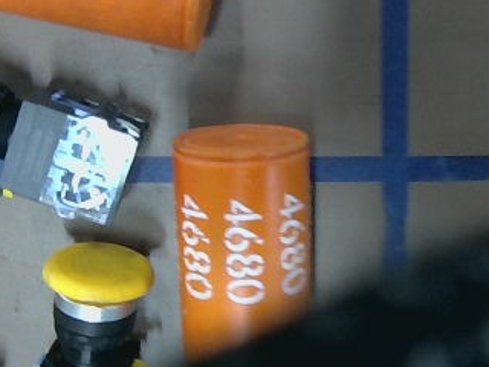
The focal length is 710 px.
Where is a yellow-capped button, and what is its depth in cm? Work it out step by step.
Location: (86, 271)
Endpoints: (43, 272), (153, 272)
Apparent size = 153 - 43 = 110 px
Actual size: about 3.8 cm
Distance = focal length * actual size / apparent size = 710 * 3.8 / 110 = 24.5 cm
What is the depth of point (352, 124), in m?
0.26
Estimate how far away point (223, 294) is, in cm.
23.0
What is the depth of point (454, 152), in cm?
26.5
